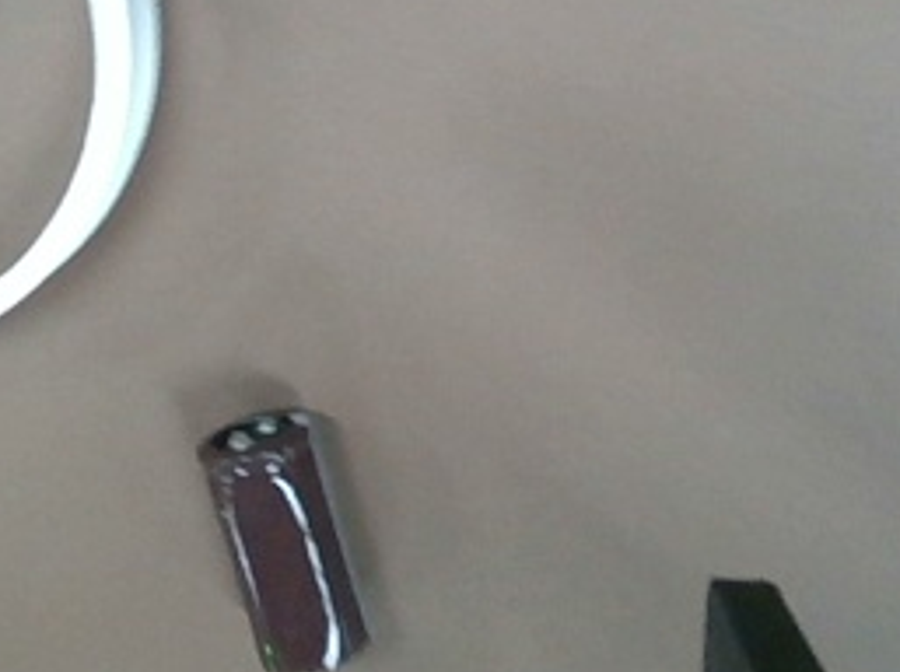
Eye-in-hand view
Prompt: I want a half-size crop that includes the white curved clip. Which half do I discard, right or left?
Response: Right.

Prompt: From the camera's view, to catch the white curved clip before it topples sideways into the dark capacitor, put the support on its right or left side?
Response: Right.

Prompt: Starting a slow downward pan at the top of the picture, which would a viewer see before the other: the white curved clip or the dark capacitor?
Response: The white curved clip.

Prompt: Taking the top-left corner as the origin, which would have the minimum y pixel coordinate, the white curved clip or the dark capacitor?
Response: The white curved clip.

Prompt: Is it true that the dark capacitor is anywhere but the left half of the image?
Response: No.

